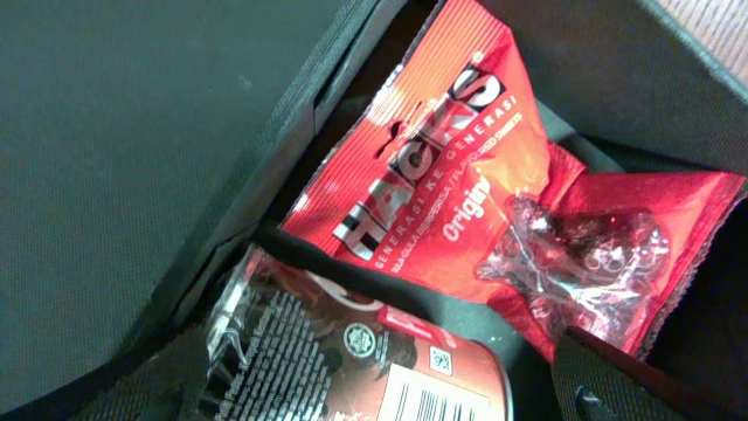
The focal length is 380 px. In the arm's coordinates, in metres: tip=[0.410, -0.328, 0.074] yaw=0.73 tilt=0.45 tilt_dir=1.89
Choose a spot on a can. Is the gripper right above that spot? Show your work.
Can: pixel (323, 356)
Spot straight below the gripper: (358, 314)
Offset right in the picture ≈ -0.012 m
Offset up in the picture ≈ -0.008 m
Picture right, in the arm's axes = (cos(yaw), sin(yaw)) = (cos(0.73), sin(0.73)) = (0.745, 0.667)
Picture up, in the arm's axes = (-sin(yaw), cos(yaw)) = (-0.667, 0.745)
Move = offset right * picture right + offset up * picture up = -0.012 * (0.745, 0.667) + (-0.008) * (-0.667, 0.745) = (-0.004, -0.014) m
Target = tip + move = (0.410, -0.328) + (-0.004, -0.014) = (0.406, -0.342) m
Length of the move = sqrt((-0.004)^2 + (-0.014)^2) = 0.015 m
Lined up (within 0.02 m)? 0.015 < 0.02, so yes
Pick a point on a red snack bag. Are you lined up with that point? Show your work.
Red snack bag: pixel (442, 152)
Spot straight below the gripper: (358, 314)
Offset right in the picture ≈ 0.032 m
Offset up in the picture ≈ 0.053 m
Picture right, in the arm's axes = (cos(yaw), sin(yaw)) = (cos(0.73), sin(0.73)) = (0.745, 0.667)
Picture up, in the arm's axes = (-sin(yaw), cos(yaw)) = (-0.667, 0.745)
Move = offset right * picture right + offset up * picture up = 0.032 * (0.745, 0.667) + 0.053 * (-0.667, 0.745) = (-0.012, 0.061) m
Target = tip + move = (0.410, -0.328) + (-0.012, 0.061) = (0.398, -0.267) m
Length of the move = sqrt((-0.012)^2 + 0.061^2) = 0.062 m
Lined up (within 0.02 m)? 0.062 >= 0.02, so no
